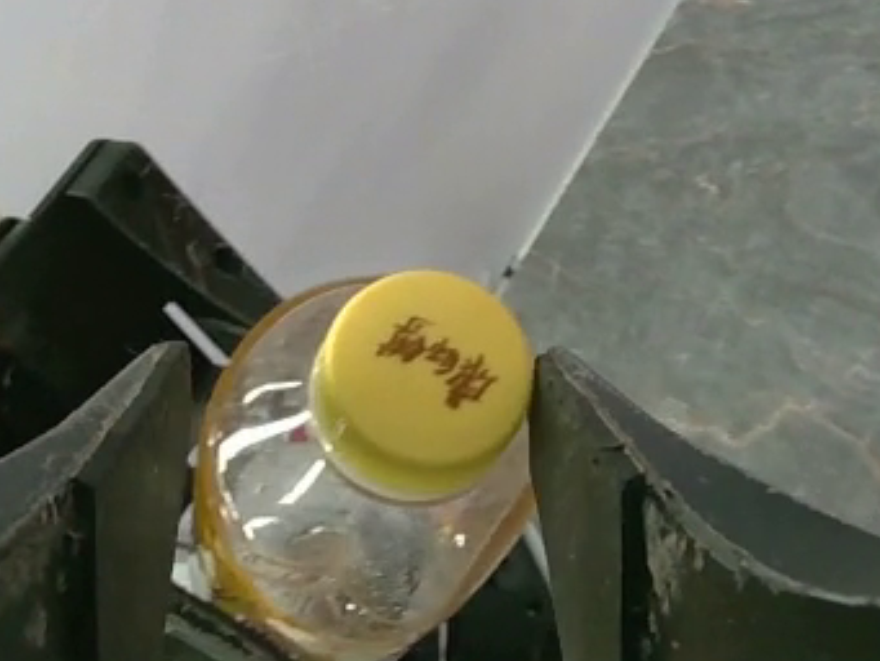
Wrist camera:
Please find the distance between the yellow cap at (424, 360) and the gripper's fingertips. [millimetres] 14 mm
